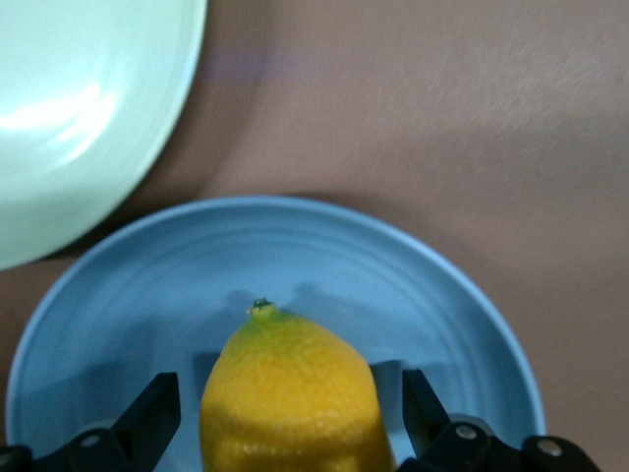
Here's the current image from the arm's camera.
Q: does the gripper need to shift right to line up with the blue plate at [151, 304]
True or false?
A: false
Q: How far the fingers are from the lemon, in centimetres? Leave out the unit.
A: 6.1
